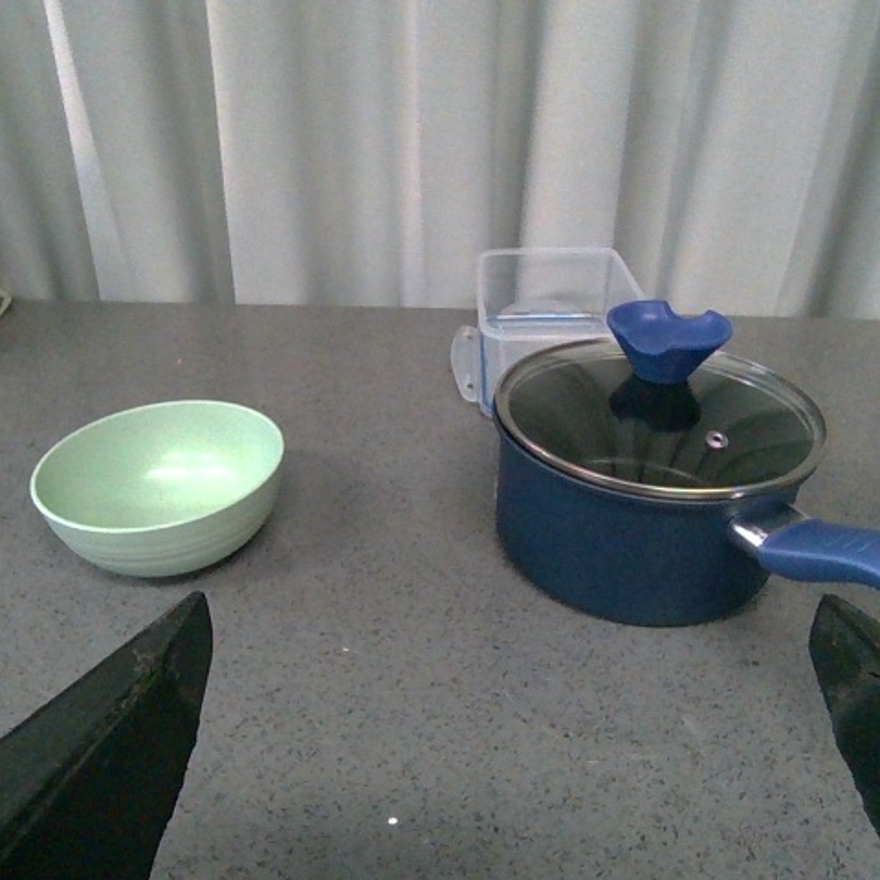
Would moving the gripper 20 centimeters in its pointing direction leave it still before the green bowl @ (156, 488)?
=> Yes.
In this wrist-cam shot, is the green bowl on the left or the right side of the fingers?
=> left
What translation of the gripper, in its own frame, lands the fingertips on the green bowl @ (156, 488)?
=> 18.5 centimeters to the left, 18.1 centimeters down, 30.8 centimeters forward.
